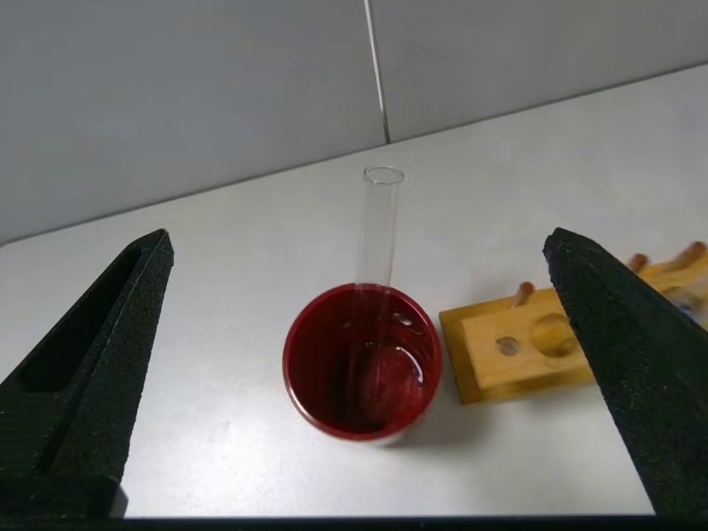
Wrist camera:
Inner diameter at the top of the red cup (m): 0.08 m
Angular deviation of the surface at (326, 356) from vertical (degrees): 8 deg
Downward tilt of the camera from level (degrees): 65 deg
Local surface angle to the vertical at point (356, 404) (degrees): 77 deg
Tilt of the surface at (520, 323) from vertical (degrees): 85 deg
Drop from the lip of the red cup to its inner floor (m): 0.09 m
